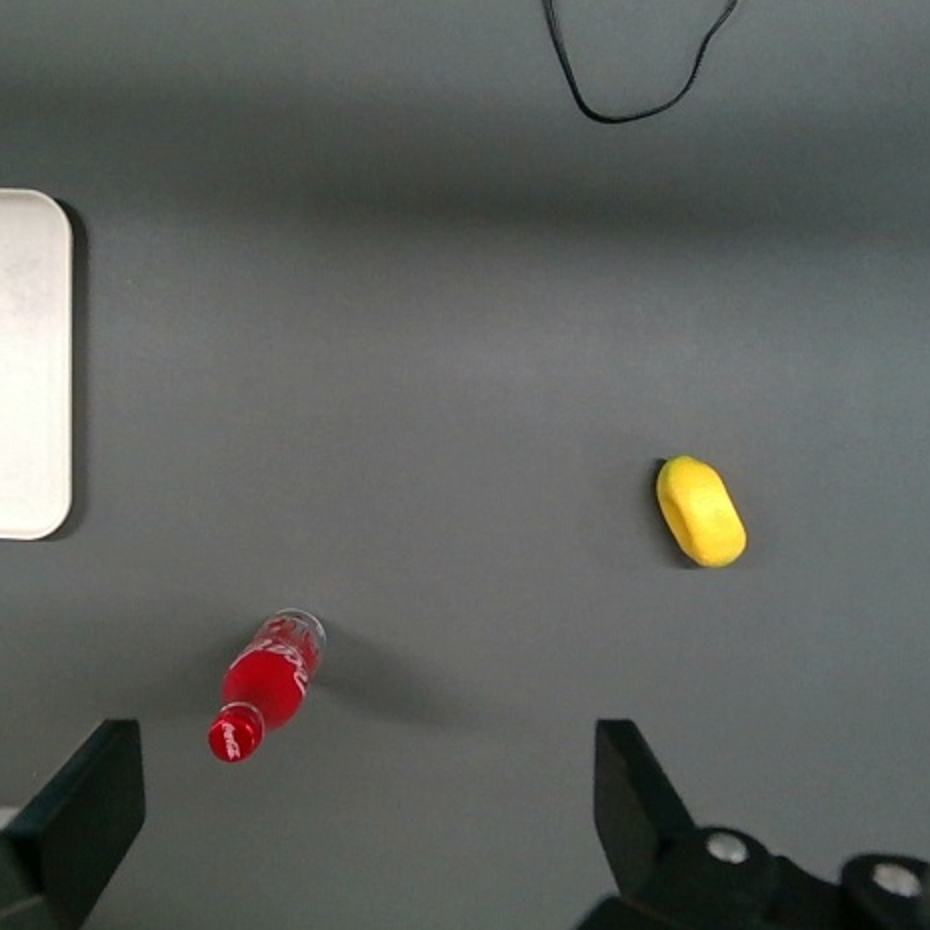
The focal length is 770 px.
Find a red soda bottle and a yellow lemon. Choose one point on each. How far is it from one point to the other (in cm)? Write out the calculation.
Red soda bottle: at (261, 687), depth ≈ 47.4 cm
Yellow lemon: at (703, 511), depth ≈ 54.0 cm
Difference across the image ≈ 31.6 cm
Depth difference = 54.0 - 47.4 = 6.6 cm
Straight-line distance = sqrt(difference across the image^2 + depth difference^2) = sqrt(31.6^2 + 6.6^2) = 32.3 cm
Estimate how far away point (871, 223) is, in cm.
57.4
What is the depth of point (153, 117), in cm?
58.3
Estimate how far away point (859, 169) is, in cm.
57.1
